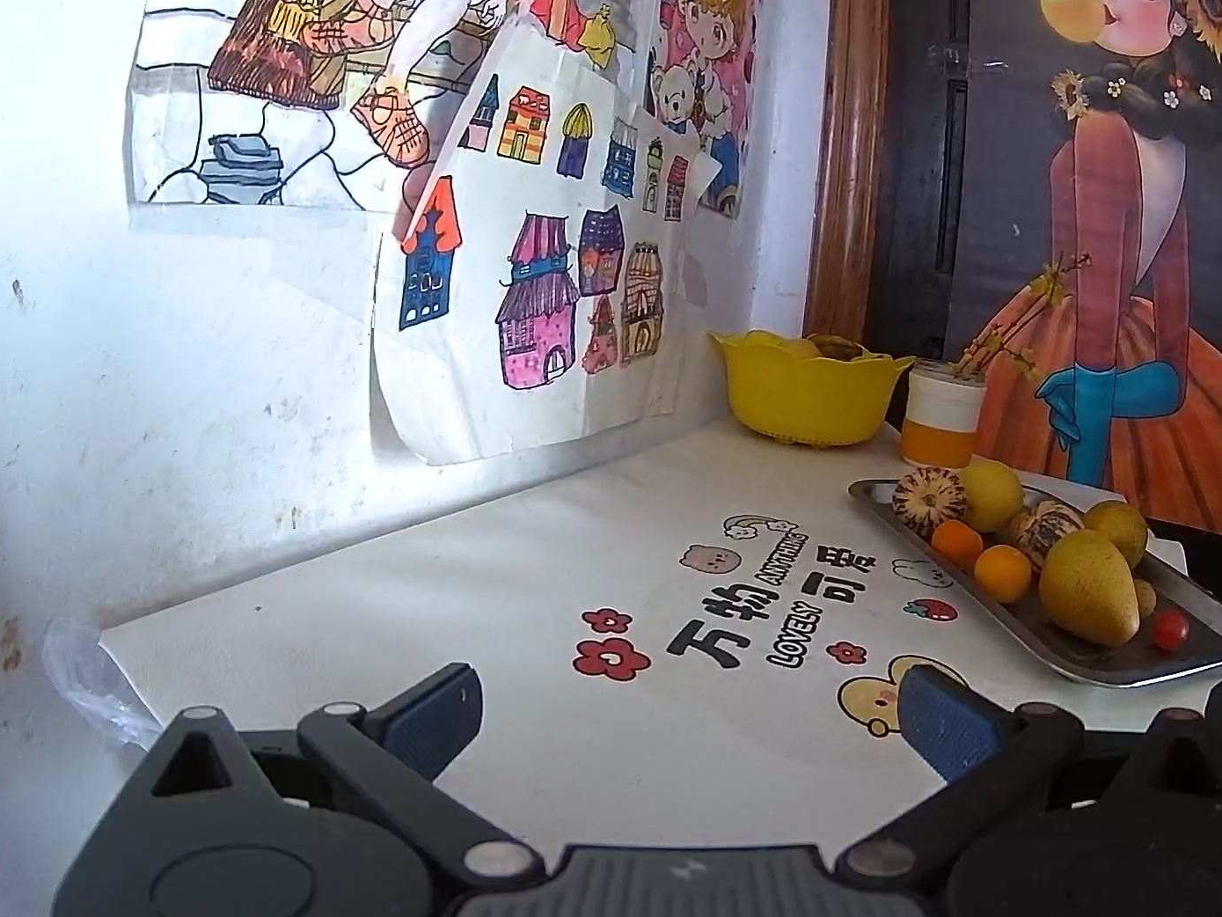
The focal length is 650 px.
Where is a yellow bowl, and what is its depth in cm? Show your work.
Location: (789, 395)
Opposite edges: (727, 378), (887, 406)
Size in the image = √((887 - 727)² + (406 - 378)²) = 162 px
Actual size ≈ 16.0 cm
Distance from the camera = focal length · actual size / size in the image = 650 · 16.0 / 162 = 64.2 cm
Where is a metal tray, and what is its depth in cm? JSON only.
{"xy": [1219, 638], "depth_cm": 29.8}
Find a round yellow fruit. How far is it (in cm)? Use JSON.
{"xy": [994, 491], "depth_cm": 42.7}
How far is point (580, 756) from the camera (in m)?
0.20
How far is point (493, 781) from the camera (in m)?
0.18
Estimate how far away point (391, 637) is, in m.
0.22
